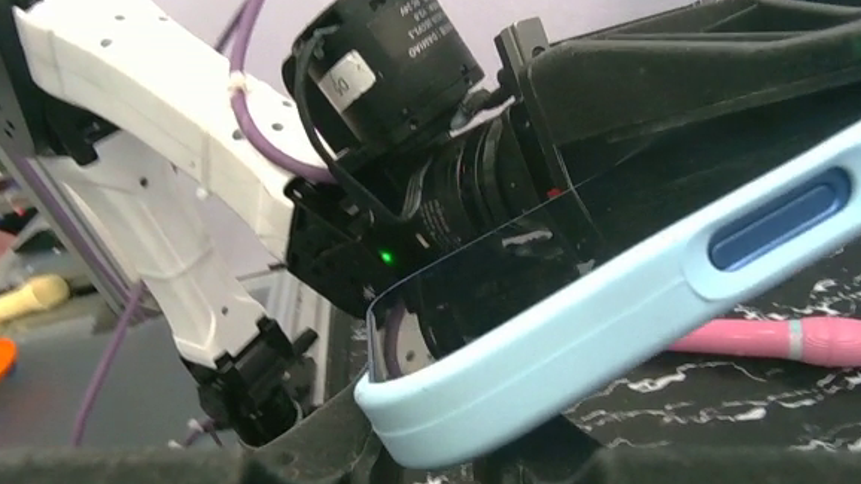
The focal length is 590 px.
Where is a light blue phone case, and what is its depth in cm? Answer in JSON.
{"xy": [446, 414], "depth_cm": 7.3}
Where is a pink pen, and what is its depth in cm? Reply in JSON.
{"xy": [830, 341], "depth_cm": 49.2}
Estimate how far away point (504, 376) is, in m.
0.071
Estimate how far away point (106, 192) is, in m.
0.388
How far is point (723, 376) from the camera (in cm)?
51.8
